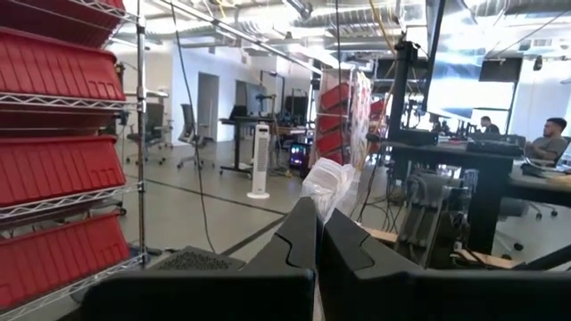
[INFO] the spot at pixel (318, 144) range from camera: 3.85 m
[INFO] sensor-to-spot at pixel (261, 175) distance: 3.51 m
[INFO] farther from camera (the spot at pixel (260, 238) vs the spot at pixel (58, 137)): the spot at pixel (260, 238)
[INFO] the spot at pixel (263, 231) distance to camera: 2.61 m
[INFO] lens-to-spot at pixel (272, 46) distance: 5.19 m
